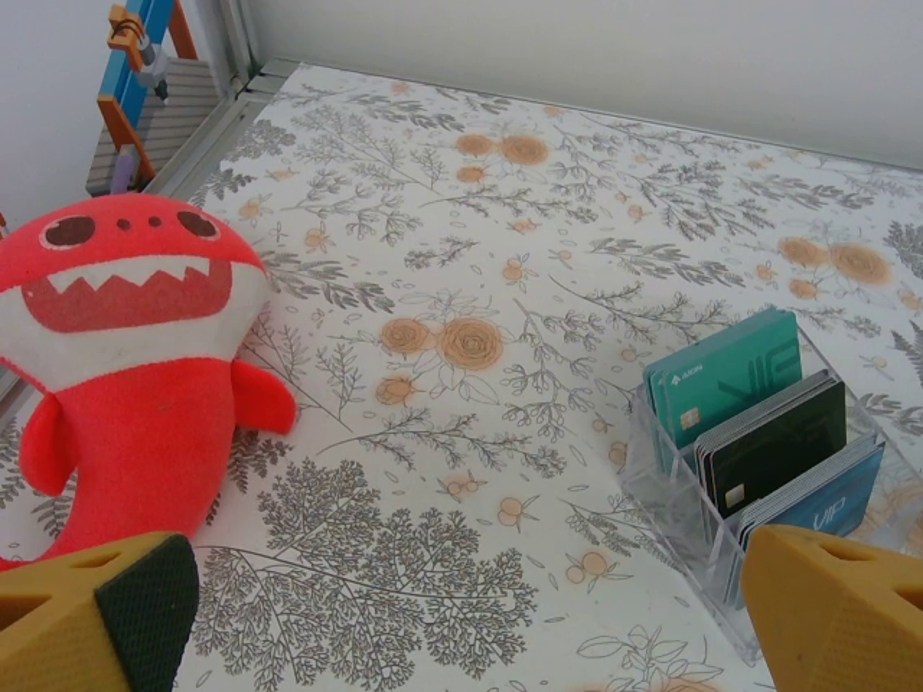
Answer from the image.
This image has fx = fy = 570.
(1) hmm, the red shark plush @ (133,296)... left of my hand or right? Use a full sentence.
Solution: To grasp the red shark plush @ (133,296), the jaws have to slide left.
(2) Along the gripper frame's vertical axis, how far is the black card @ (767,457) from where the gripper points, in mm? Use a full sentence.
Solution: The up/down move of the end effector in its own frame that lines it up with the black card @ (767,457) is 84 mm down.
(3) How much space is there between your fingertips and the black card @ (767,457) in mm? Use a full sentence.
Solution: From the end effector fingertips to the black card @ (767,457) it is 215 mm.
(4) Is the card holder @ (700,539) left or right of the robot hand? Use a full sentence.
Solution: The card holder @ (700,539) is positioned to the gripper's right.
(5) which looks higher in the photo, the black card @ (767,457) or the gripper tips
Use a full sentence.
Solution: In the photo, the black card @ (767,457) appears higher than the gripper tips.
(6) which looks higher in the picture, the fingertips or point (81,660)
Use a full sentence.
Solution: The fingertips are higher in the picture.
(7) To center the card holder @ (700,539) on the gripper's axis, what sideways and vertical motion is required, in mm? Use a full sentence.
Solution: Aligning the claw with the card holder @ (700,539) in the gripper frame takes 107 mm right and 116 mm down.
